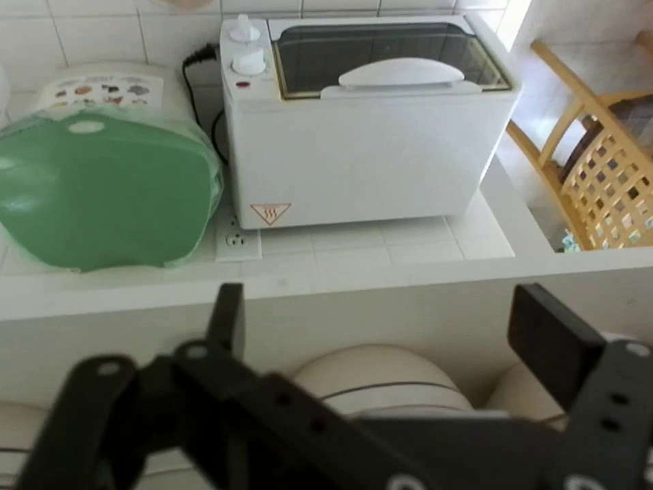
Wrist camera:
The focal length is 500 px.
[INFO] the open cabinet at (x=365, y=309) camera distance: 374 mm
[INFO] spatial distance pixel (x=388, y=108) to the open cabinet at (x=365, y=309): 301 mm
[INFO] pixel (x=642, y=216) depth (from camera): 1452 mm
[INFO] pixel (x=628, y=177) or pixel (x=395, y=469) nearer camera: pixel (x=395, y=469)
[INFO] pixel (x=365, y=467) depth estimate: 74 mm
